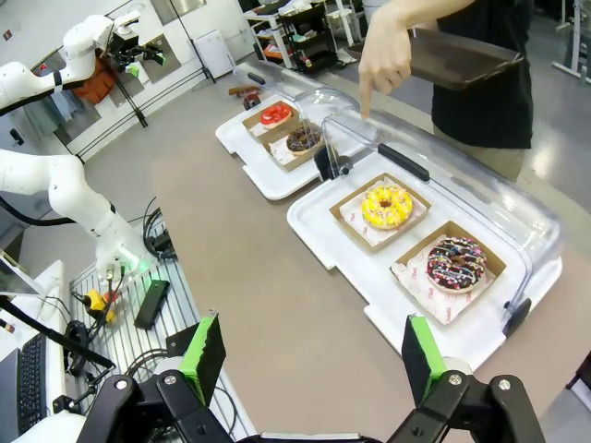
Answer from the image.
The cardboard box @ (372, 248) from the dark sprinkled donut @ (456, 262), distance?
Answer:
15.0 cm.
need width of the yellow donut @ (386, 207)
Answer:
9.3 cm.
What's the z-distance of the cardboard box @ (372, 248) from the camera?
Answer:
56.6 cm.
